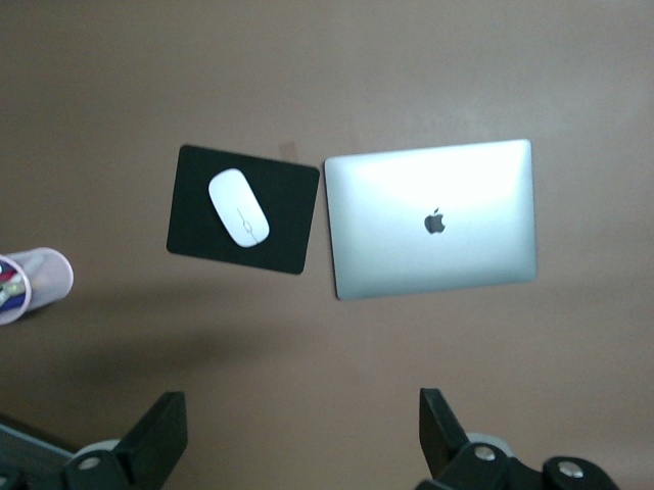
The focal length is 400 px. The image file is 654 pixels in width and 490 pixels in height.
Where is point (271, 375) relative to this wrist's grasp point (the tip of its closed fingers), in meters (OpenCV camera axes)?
(-0.081, 0.132, 0.446)

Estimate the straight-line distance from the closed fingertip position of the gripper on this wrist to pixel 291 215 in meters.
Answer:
0.437

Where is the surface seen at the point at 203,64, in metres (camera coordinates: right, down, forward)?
(-0.179, -0.262, 0.558)

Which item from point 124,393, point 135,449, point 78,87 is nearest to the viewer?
point 135,449

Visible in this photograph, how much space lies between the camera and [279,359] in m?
0.608

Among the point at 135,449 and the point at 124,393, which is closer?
the point at 135,449

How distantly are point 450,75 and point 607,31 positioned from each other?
0.763 feet

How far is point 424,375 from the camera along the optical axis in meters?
0.615

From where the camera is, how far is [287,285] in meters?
0.596

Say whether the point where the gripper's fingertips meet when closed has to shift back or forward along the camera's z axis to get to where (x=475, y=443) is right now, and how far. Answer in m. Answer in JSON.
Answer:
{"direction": "back", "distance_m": 0.053}

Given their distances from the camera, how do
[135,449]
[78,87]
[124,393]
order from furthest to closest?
[124,393], [78,87], [135,449]

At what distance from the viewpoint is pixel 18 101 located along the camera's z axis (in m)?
0.559

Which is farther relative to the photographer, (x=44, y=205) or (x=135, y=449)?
(x=44, y=205)

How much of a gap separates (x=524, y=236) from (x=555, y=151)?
0.132 m

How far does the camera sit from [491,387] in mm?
619

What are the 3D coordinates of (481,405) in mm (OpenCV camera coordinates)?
(240, 248, 622)

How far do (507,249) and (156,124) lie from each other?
21.47 inches

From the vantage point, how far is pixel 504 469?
0.322 ft

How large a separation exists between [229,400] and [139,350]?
0.517 ft

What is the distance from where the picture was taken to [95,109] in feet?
1.845

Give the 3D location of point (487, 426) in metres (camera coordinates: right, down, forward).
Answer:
(0.251, 0.282, 0.626)

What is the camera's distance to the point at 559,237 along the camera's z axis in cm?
59.5

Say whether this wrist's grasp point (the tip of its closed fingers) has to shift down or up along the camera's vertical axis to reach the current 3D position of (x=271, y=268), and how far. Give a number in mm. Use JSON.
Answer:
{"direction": "up", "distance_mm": 33}

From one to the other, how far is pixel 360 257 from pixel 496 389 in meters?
0.303

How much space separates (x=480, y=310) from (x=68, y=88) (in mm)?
686

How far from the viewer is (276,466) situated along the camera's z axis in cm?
62.6
